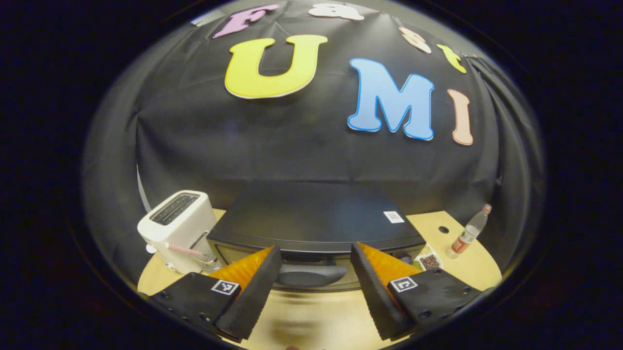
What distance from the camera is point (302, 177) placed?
491 millimetres

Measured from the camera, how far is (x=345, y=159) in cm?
48.0

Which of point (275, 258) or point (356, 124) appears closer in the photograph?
point (275, 258)

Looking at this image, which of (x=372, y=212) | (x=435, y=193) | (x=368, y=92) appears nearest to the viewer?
(x=372, y=212)

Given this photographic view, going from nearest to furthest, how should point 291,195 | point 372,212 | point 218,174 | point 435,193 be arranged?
point 372,212
point 291,195
point 218,174
point 435,193

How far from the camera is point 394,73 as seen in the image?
15.07 inches

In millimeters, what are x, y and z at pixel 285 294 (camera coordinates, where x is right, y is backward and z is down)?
(-58, -245, 286)

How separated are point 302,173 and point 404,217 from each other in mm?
330

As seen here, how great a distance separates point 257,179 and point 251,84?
13.67 inches

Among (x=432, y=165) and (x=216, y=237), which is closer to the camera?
(x=216, y=237)

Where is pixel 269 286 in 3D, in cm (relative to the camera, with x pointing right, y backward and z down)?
(-3.4, -9.4, 10.0)

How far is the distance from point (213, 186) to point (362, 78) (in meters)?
0.674

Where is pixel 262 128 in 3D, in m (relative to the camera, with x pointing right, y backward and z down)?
(-0.150, -0.430, -0.173)

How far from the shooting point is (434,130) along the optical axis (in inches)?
17.76

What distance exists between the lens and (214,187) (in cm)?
48.9

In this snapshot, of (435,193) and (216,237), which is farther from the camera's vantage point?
(435,193)

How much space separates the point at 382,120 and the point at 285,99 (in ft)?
1.047

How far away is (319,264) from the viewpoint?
0.181 meters

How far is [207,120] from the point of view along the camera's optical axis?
398 millimetres

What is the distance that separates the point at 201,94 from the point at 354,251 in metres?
0.635

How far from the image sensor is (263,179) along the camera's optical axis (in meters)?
0.486

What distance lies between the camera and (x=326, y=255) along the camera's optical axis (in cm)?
17.7

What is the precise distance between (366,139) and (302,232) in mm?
388
